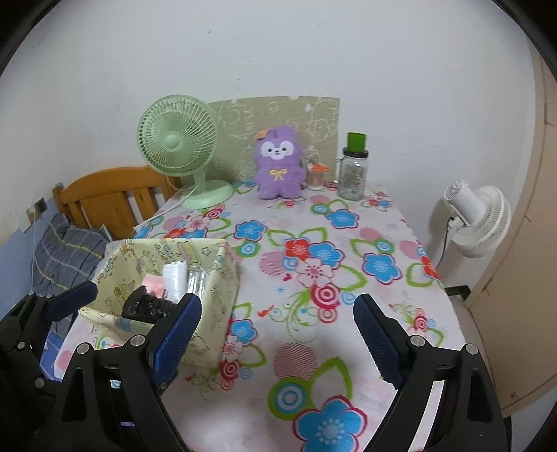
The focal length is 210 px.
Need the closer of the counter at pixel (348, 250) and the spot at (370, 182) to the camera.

The counter at pixel (348, 250).

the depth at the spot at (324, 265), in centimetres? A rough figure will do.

38 centimetres.

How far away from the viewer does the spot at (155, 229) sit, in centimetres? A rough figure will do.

51 centimetres.

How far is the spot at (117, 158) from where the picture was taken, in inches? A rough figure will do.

26 inches.

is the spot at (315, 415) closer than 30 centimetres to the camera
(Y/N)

Y.

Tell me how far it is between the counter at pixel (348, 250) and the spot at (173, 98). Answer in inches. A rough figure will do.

20 inches.

